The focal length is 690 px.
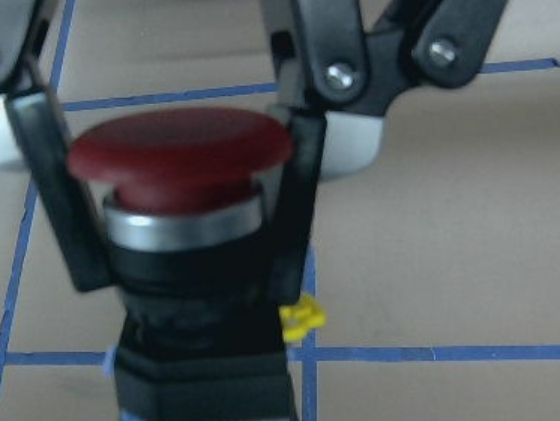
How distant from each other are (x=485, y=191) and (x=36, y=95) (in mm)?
421

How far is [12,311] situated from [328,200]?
25.3 centimetres

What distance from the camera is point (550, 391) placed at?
45.3 centimetres

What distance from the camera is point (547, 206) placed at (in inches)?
20.04

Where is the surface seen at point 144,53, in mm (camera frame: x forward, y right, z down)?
(604, -118, -136)

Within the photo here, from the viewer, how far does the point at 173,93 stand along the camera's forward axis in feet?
1.909

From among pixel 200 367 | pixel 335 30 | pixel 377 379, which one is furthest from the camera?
pixel 377 379

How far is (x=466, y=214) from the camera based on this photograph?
51.2 cm

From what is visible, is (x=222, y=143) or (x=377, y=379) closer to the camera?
(x=222, y=143)

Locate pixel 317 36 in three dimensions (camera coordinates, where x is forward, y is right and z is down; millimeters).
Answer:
(156, 8, -38)

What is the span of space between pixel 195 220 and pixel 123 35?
1.598ft

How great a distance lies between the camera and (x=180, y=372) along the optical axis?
0.626ft

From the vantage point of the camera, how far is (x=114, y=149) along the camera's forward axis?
165 millimetres

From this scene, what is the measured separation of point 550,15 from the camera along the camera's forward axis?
1.908 feet

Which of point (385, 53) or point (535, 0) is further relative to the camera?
point (535, 0)

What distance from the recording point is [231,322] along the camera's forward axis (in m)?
0.191

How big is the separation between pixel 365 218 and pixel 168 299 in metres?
0.350

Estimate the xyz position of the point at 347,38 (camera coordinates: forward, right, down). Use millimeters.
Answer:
(156, 15, -38)

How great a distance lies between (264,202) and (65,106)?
0.459 m

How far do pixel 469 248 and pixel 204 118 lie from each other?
357mm

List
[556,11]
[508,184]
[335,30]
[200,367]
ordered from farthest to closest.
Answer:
1. [556,11]
2. [508,184]
3. [200,367]
4. [335,30]

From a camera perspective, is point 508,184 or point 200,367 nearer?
point 200,367

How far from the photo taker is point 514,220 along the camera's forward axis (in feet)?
1.662
